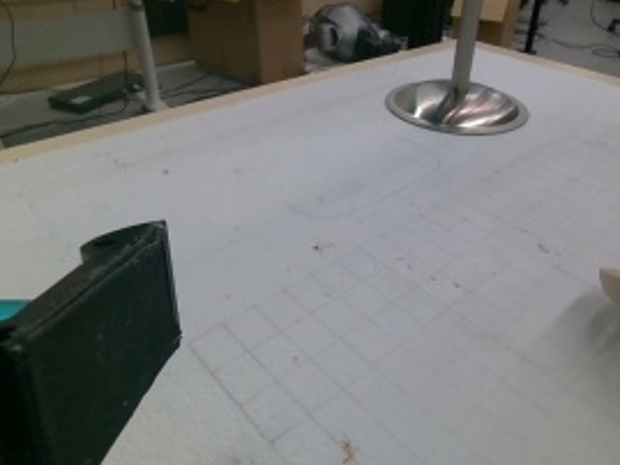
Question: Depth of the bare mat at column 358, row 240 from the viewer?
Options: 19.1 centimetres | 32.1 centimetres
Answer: 32.1 centimetres

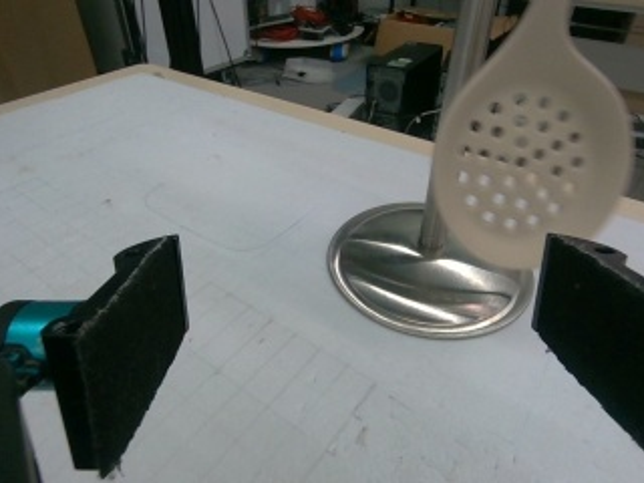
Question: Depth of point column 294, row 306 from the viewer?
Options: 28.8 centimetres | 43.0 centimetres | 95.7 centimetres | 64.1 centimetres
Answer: 28.8 centimetres

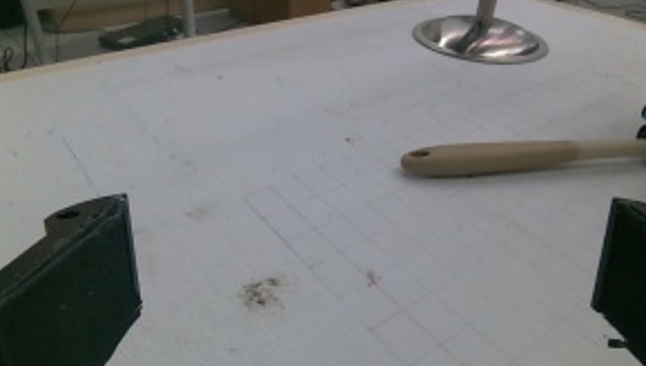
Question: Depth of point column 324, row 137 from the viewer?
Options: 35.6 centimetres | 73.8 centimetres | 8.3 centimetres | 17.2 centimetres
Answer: 35.6 centimetres

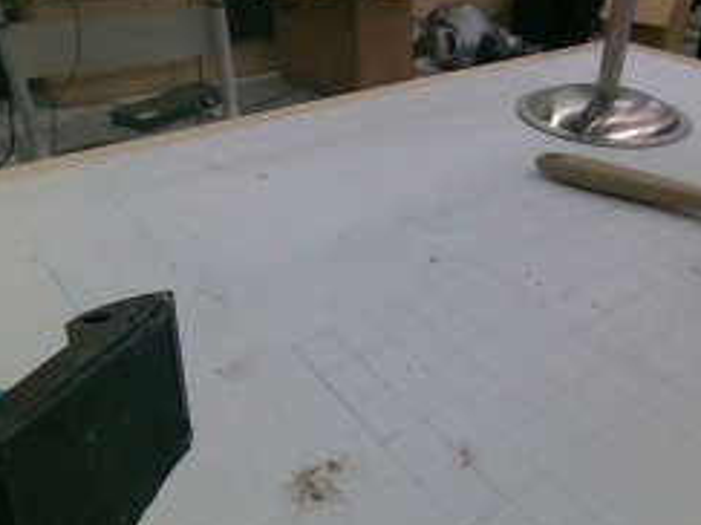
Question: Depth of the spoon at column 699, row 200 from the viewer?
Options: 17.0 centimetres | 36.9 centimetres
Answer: 36.9 centimetres

